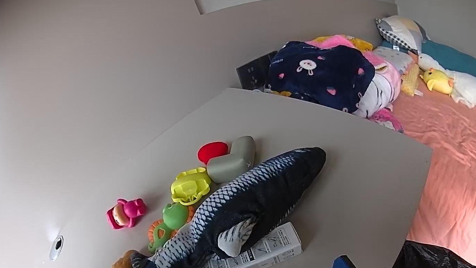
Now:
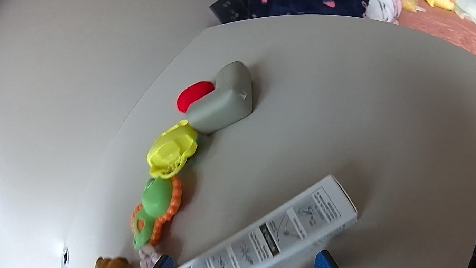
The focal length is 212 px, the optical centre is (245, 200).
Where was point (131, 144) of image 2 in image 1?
[150, 171]
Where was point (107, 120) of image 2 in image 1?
[131, 143]
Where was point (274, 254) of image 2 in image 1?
[251, 260]
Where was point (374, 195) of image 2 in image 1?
[316, 239]
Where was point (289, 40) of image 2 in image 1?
[289, 123]
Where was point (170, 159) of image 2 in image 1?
[189, 192]
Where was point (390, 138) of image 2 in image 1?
[335, 206]
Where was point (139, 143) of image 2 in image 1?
[158, 173]
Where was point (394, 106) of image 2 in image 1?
[345, 186]
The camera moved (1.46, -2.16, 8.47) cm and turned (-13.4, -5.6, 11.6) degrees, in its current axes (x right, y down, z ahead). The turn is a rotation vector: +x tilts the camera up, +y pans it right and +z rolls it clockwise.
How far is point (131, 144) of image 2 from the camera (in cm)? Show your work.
In image 1: (150, 171)
Lens distortion: too large to triangulate
Estimated depth ≈ 27.9 cm
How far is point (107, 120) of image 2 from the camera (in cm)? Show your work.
In image 1: (131, 143)
Lens distortion: too large to triangulate
Estimated depth ≈ 30.9 cm
